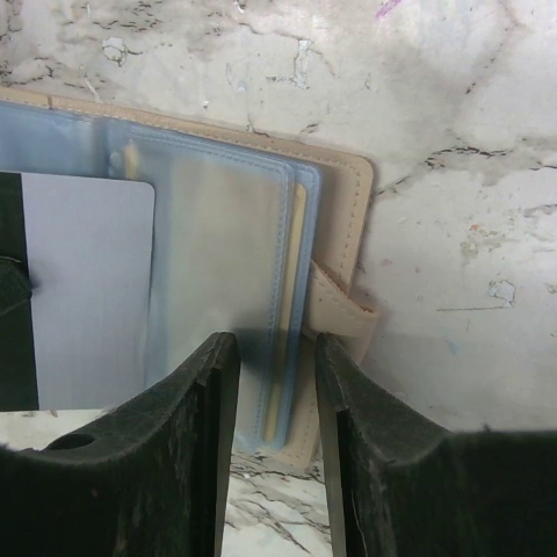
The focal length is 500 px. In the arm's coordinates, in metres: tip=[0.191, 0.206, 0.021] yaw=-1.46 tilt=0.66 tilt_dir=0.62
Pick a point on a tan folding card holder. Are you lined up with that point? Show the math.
Tan folding card holder: pixel (335, 316)
Spot straight below the gripper: (278, 342)
Offset right in the picture ≈ 0.017 m
Offset up in the picture ≈ 0.009 m
Picture right, in the arm's axes = (cos(yaw), sin(yaw)) = (cos(-1.46), sin(-1.46)) = (0.111, -0.994)
Picture up, in the arm's axes = (-sin(yaw), cos(yaw)) = (0.994, 0.111)
Move = offset right × picture right + offset up × picture up = 0.017 × (0.111, -0.994) + 0.009 × (0.994, 0.111) = (0.011, -0.016) m
Target = tip + move = (0.191, 0.206) + (0.011, -0.016) = (0.202, 0.190) m
Distance to move = √(0.011² + (-0.016)²) = 0.019 m
Lined up (within 0.02 m)? 0.019 < 0.02, so yes
